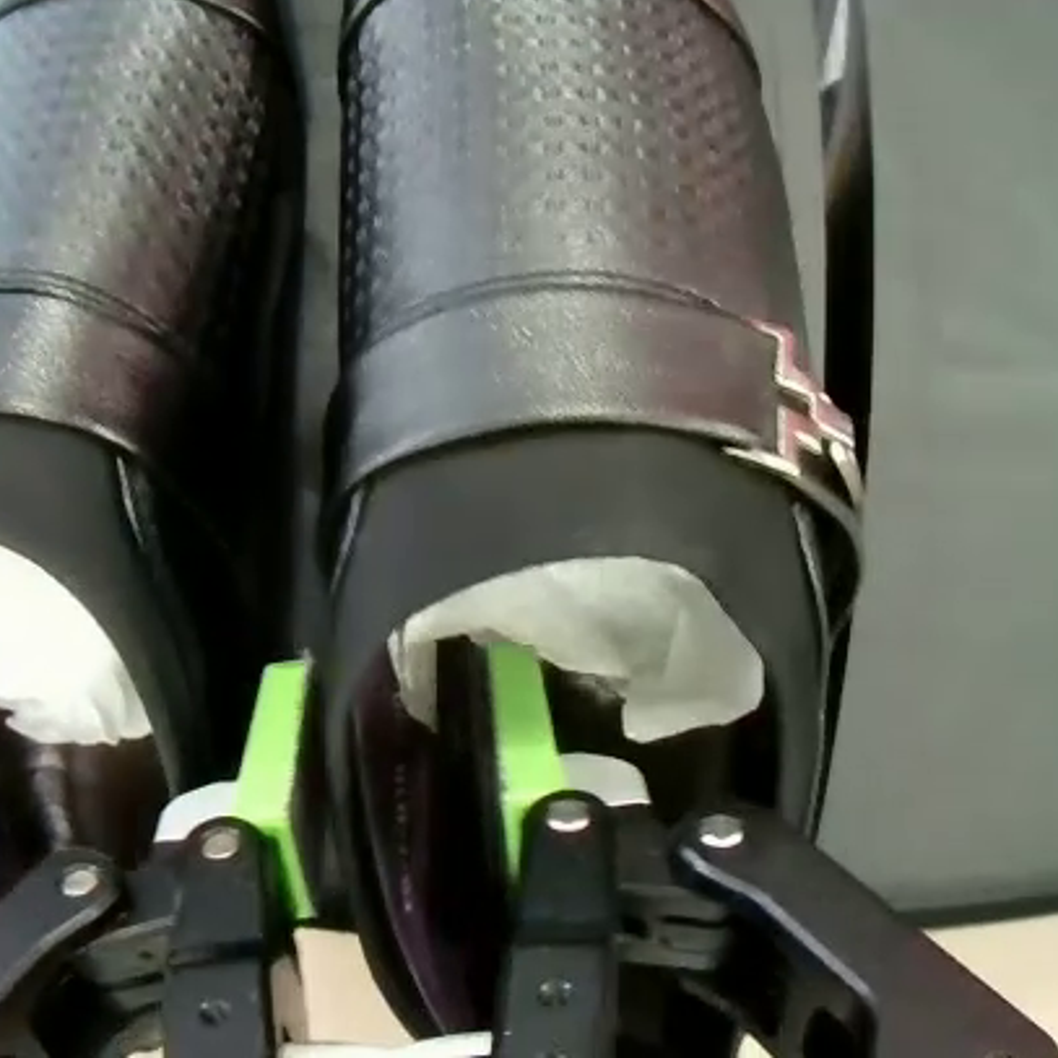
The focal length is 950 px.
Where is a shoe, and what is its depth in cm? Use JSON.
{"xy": [591, 471], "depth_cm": 11.0}
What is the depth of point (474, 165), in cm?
13.9
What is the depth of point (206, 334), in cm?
15.2
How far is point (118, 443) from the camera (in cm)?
12.9
